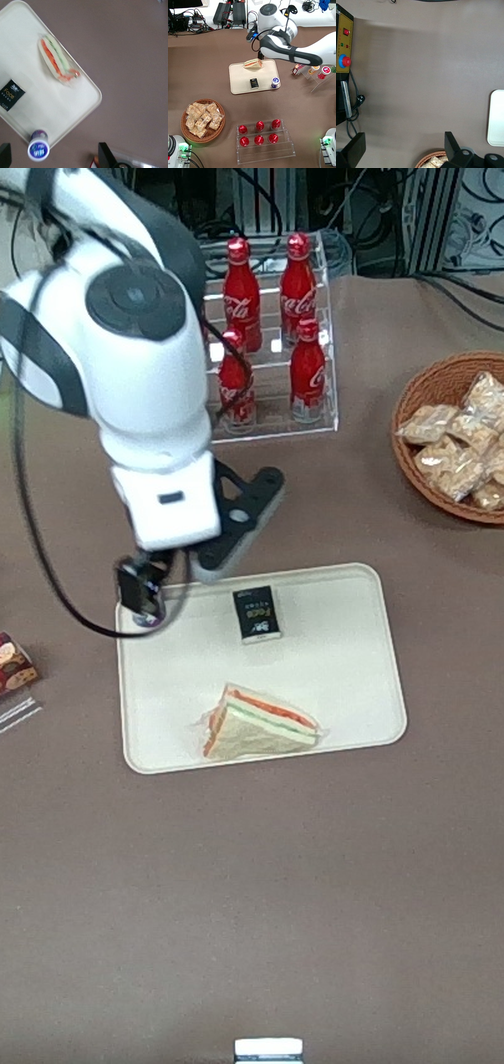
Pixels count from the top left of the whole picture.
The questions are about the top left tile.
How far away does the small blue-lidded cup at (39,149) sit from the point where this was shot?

That's 371mm.

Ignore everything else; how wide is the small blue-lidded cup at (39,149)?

52mm, roughly.

